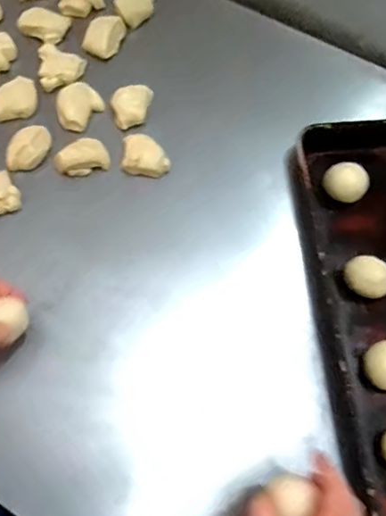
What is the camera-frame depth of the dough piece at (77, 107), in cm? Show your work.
Edges: (59, 123), (94, 89)
Physical span parallel to the image plane ≈ 7.0 cm
Apparent span = √((94 - 59)² + (123 - 89)²) = 49 px
Focal length ≈ 510 px
Distance = focal length × physical span / apparent span = 510 × 7.0 / 49 = 72.9 cm
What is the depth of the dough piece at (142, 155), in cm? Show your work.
Edges: (120, 163), (171, 163)
Physical span parallel to the image plane ≈ 7.0 cm
Apparent span = 171 - 120 = 51 px
Distance = focal length × physical span / apparent span = 510 × 7.0 / 51 = 70.0 cm
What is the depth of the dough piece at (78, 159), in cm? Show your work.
Edges: (53, 157), (110, 158)
Physical span parallel to the image plane ≈ 7.8 cm
Apparent span = √((110 - 53)² + (158 - 157)²) = 57 px
Distance = focal length × physical span / apparent span = 510 × 7.8 / 57 = 69.8 cm
